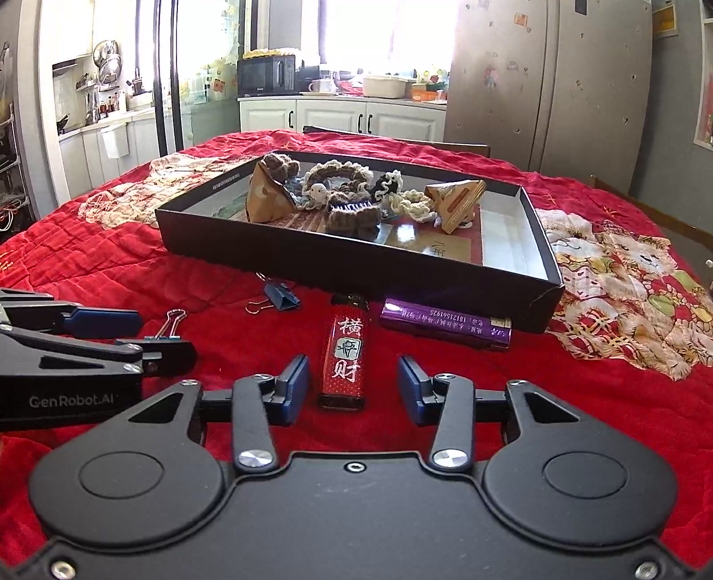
* **distant one of the point at x=504, y=19, the point at x=416, y=223:** the point at x=504, y=19
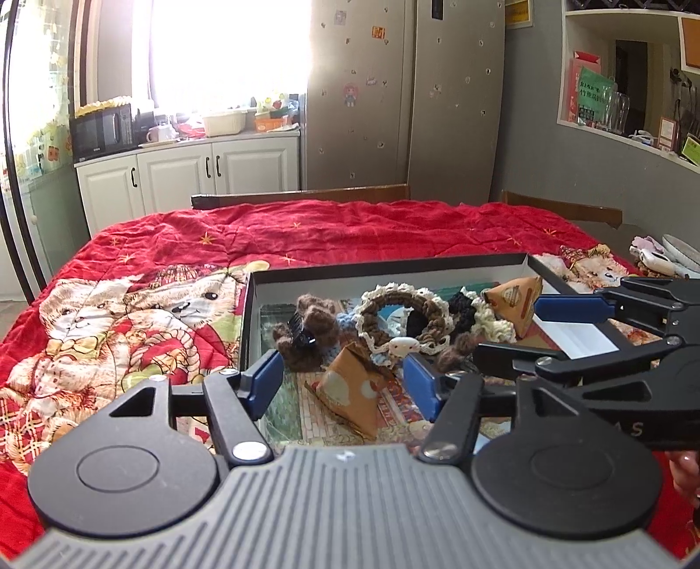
* **distant one of the point at x=119, y=389, the point at x=133, y=89:** the point at x=133, y=89
